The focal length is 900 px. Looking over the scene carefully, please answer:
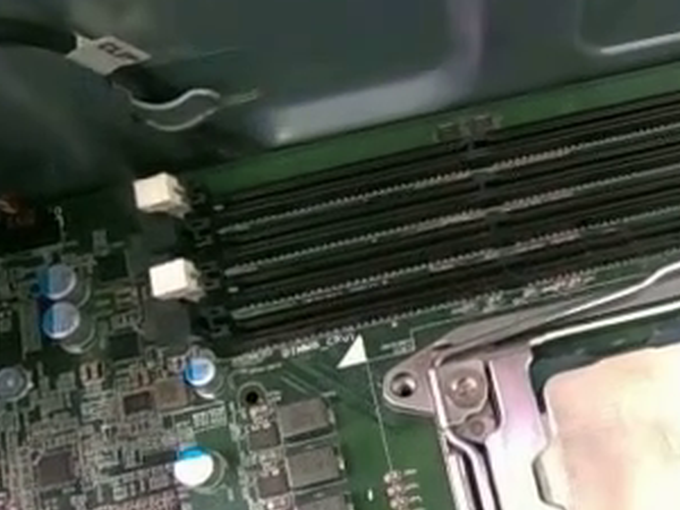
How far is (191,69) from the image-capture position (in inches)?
7.62

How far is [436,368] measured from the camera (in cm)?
18.8

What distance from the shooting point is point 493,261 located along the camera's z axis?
196mm

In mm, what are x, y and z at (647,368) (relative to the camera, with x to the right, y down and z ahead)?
(63, 23, 178)

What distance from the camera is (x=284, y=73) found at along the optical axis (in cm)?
20.1

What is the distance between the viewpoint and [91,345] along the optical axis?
0.676 feet

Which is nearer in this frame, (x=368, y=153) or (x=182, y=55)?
(x=182, y=55)

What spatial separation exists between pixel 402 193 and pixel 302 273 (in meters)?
0.03

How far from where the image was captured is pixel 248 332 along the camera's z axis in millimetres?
197

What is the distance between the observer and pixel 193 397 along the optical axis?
19.8cm

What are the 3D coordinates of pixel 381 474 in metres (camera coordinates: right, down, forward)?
(0.009, 0.046, 0.186)

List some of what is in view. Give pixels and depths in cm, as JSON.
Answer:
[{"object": "cpu cover", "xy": [472, 418], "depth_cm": 18.4}]

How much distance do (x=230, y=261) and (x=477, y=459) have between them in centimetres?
6.9

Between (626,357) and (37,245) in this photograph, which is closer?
(626,357)

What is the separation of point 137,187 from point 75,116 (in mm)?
18

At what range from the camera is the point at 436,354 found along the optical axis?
19.0 cm
